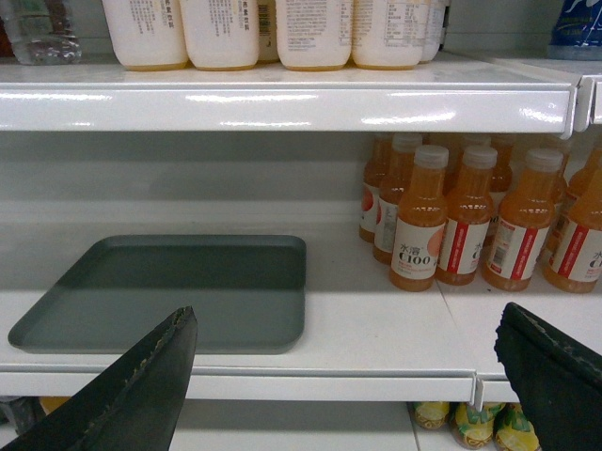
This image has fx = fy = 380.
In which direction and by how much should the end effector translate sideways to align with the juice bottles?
0.174 m to the right.
